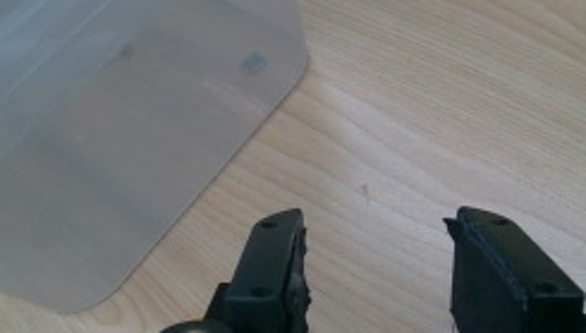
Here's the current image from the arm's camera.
Query: Farther one, the spot at pixel column 106, row 154 or the spot at pixel column 331, row 70? Tell me briefly.
Result: the spot at pixel column 331, row 70
Query: Camera-wise, the spot at pixel column 465, row 322 or the spot at pixel column 223, row 238, which is closer? Answer in a sentence.
Result: I'd say the spot at pixel column 465, row 322.
Query: what depth is the spot at pixel column 391, row 44 at
In centimetres, please. Answer in a sentence.
Result: Its depth is about 26.1 cm.
Query: Say which is more distant from the camera: the spot at pixel column 498, row 80 or the spot at pixel column 546, row 267. Tell me briefly.
Result: The spot at pixel column 498, row 80, I'd say.
Query: Report the point-to-point distance between the spot at pixel column 498, row 80 and the spot at pixel column 223, row 238. In centimetres, please. Tell me briefly.
Result: Close to 14.4 cm.
